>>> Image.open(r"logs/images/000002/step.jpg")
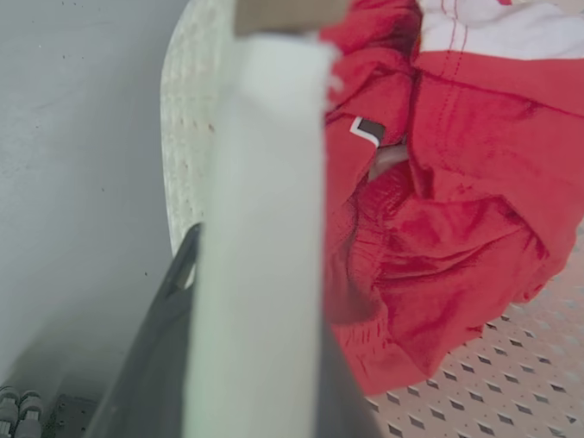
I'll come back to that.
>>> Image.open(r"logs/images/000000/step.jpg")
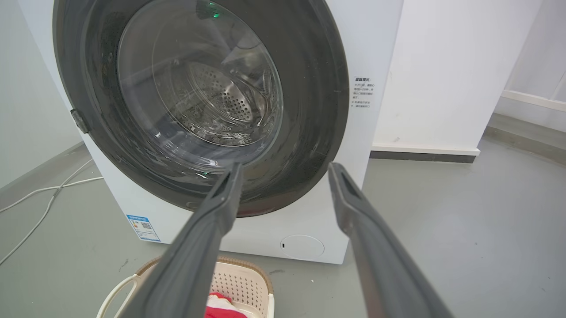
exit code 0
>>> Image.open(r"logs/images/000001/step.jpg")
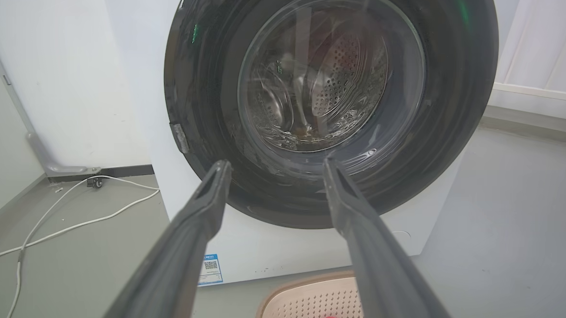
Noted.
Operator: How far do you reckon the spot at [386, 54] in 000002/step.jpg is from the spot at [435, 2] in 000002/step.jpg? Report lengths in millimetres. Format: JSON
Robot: {"answer_mm": 32}
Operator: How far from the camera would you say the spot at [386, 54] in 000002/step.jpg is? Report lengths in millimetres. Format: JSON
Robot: {"answer_mm": 218}
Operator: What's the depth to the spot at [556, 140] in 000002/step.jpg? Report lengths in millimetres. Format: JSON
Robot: {"answer_mm": 221}
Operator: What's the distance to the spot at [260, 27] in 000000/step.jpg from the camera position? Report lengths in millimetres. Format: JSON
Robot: {"answer_mm": 290}
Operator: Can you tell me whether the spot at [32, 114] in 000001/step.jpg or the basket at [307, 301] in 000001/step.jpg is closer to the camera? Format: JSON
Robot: {"answer": "basket at [307, 301] in 000001/step.jpg"}
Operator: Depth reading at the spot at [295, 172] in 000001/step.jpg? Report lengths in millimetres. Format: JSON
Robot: {"answer_mm": 450}
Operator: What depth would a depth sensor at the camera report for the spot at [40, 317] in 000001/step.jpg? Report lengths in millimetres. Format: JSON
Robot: {"answer_mm": 560}
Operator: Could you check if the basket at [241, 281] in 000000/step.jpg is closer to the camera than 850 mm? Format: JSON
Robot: {"answer": true}
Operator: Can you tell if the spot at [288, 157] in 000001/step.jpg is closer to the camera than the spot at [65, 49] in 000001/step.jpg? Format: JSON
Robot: {"answer": true}
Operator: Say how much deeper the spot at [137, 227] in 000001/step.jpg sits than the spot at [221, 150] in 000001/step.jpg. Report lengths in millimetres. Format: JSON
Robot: {"answer_mm": 443}
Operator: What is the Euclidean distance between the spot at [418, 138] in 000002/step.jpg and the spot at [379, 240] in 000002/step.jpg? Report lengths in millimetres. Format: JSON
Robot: {"answer_mm": 58}
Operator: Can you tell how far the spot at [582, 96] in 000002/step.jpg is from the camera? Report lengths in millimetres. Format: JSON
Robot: {"answer_mm": 220}
